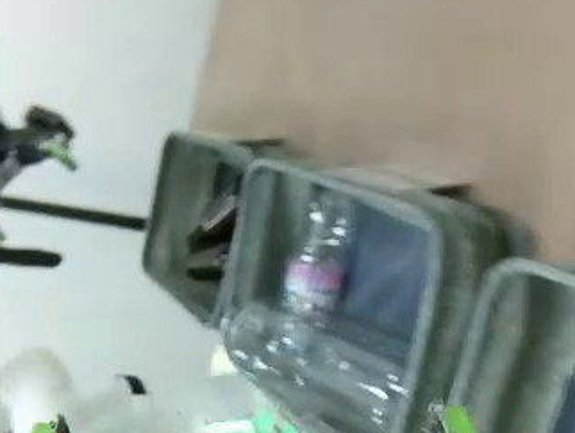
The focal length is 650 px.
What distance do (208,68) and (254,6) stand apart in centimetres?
16.7

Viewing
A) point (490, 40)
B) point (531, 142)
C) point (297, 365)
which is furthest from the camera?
point (297, 365)

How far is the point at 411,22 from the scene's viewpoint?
0.64 meters

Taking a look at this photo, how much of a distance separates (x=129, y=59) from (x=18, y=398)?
0.87 m

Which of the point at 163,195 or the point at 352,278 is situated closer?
the point at 352,278

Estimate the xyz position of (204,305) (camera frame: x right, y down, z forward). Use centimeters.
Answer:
(-11.0, 11.8, 85.4)

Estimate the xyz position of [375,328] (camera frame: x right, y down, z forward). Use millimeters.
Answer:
(85, 105, 605)

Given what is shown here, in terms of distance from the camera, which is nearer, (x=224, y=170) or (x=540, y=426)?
(x=540, y=426)

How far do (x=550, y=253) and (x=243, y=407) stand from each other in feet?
2.33

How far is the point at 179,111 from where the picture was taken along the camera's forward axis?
1.55 m

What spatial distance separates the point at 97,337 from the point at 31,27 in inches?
34.13

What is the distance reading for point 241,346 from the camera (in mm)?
655

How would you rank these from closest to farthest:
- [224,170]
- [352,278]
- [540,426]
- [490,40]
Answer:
1. [540,426]
2. [490,40]
3. [352,278]
4. [224,170]

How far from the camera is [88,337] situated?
173.4 cm

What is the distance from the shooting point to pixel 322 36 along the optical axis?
0.79m

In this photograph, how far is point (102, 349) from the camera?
1.77 meters

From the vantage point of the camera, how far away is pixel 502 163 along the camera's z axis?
52.4 centimetres

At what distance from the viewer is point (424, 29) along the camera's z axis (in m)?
0.63

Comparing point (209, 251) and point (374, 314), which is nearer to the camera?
point (374, 314)

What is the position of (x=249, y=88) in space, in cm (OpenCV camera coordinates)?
(-5.5, -18.8, 93.9)

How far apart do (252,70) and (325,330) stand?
0.47 metres

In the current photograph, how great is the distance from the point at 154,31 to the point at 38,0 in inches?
11.19

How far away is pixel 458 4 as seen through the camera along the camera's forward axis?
1.927 feet
